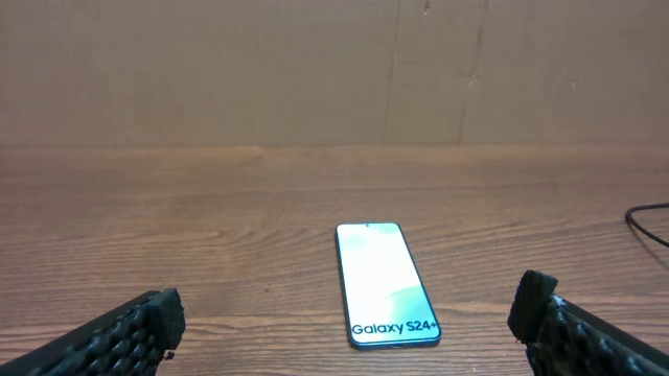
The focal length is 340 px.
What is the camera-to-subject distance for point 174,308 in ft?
0.30

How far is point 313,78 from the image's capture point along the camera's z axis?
0.56 meters

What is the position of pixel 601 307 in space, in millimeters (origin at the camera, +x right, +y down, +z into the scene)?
(247, 111, 312)

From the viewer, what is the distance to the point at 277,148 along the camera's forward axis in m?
0.60

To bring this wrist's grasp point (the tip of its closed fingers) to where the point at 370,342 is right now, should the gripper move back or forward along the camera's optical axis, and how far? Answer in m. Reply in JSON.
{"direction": "forward", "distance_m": 0.175}

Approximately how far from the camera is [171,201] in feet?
1.47

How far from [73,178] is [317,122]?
38.0 cm

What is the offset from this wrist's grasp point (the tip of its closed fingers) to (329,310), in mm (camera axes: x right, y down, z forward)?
(-4, 75, 207)

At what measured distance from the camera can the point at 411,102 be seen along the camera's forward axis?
0.60 metres

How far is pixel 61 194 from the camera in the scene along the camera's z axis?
1.486ft

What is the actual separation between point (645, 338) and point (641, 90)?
560mm

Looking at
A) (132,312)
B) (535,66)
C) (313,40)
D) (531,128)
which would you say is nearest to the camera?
(132,312)

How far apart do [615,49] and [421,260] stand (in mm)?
558

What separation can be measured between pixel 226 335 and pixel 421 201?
0.30 meters

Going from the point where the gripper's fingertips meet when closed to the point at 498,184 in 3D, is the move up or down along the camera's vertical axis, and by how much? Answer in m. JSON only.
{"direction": "up", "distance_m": 0.040}

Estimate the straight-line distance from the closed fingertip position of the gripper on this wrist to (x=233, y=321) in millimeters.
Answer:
228

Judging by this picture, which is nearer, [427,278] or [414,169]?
[427,278]

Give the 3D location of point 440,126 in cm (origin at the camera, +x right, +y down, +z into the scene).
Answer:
(19.3, -11.4, 62.3)

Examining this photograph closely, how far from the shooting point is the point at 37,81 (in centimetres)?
51.2

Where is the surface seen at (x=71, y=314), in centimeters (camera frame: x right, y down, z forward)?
(-22.9, 11.0, 29.1)

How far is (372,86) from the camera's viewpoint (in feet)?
1.89

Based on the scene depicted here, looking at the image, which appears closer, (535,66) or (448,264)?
(448,264)

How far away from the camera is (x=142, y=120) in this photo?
0.56 metres

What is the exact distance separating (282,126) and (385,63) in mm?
203

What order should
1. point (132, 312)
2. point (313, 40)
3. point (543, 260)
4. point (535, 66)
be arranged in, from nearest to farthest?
point (132, 312) → point (543, 260) → point (313, 40) → point (535, 66)

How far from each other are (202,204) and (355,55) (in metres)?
0.33
